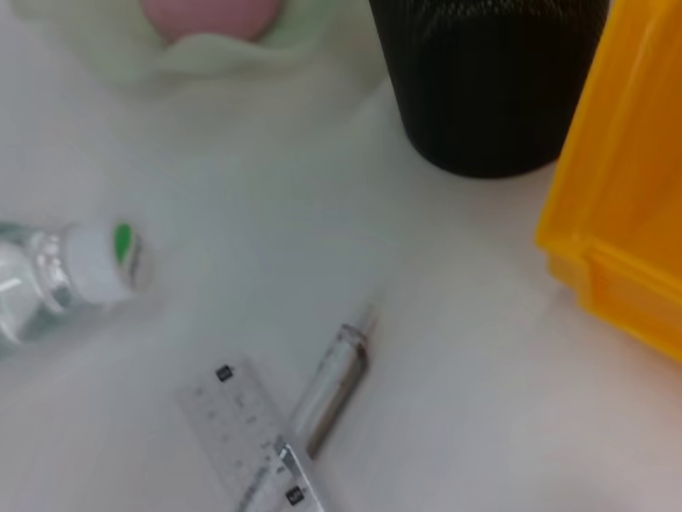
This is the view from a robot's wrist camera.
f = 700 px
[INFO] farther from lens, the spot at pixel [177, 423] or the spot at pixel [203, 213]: The spot at pixel [203, 213].
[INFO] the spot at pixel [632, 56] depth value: 16.0 cm.
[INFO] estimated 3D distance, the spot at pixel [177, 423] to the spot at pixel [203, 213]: 9.0 cm.
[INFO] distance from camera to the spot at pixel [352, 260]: 27.6 cm.
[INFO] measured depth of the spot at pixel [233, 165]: 31.1 cm.
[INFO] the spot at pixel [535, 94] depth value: 23.4 cm.
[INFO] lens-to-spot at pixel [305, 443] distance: 24.3 cm.
